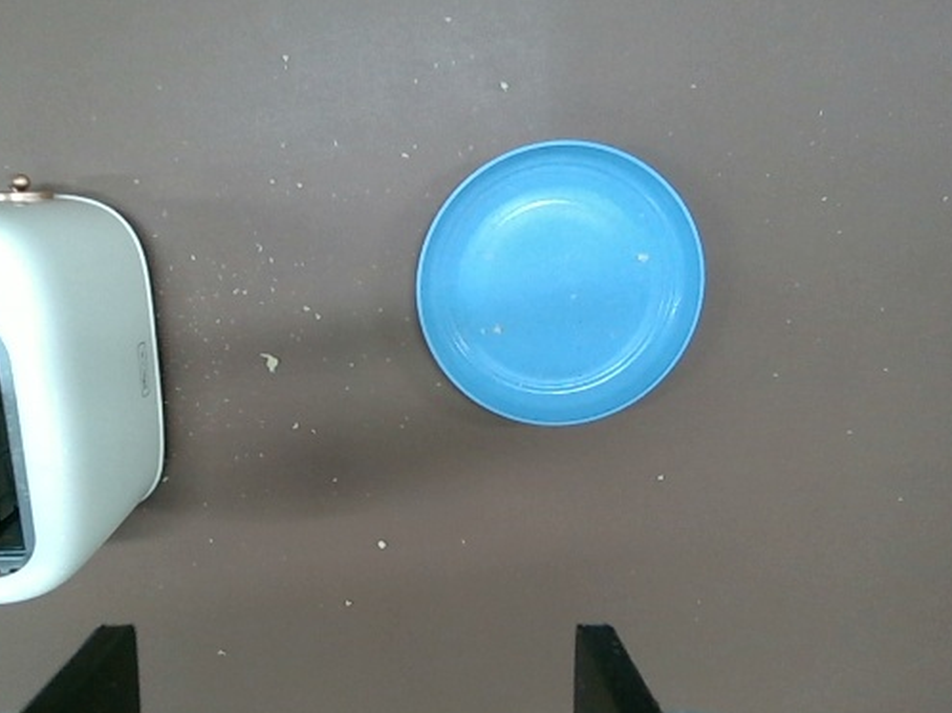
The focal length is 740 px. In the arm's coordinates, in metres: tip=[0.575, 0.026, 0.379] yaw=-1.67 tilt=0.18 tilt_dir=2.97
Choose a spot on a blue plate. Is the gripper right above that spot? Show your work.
Blue plate: pixel (562, 260)
Where the gripper would land: (398, 306)
Gap right in the image ≈ 0.117 m
Gap up in the image ≈ 0.032 m
Image right, in the arm's axes = (cos(yaw), sin(yaw)) = (cos(-1.67), sin(-1.67)) = (-0.099, -0.995)
Image up, in the arm's axes = (-sin(yaw), cos(yaw)) = (0.995, -0.099)
Move = gap right × image right + gap up × image up = 0.117 × (-0.099, -0.995) + 0.032 × (0.995, -0.099) = (0.020, -0.120) m
New position = tip + move = (0.575, 0.026) + (0.020, -0.120) = (0.595, -0.094) m
Length of the move = √(0.020² + (-0.120)²) = 0.122 m
Lined up (within 0.02 m)? 0.122 ≥ 0.02, so no
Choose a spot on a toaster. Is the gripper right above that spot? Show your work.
Toaster: pixel (14, 295)
Where the gripper would land: (398, 306)
Gap right in the image ≈ -0.190 m
Gap up in the image ≈ 0.040 m
Image right, in the arm's axes = (cos(yaw), sin(yaw)) = (cos(-1.67), sin(-1.67)) = (-0.099, -0.995)
Image up, in the arm's axes = (-sin(yaw), cos(yaw)) = (0.995, -0.099)
Move = gap right × image right + gap up × image up = -0.190 × (-0.099, -0.995) + 0.040 × (0.995, -0.099) = (0.059, 0.185) m
New position = tip + move = (0.575, 0.026) + (0.059, 0.185) = (0.634, 0.211) m
Length of the move = √(0.059² + 0.185²) = 0.194 m
Lined up (within 0.02 m)? 0.194 ≥ 0.02, so no
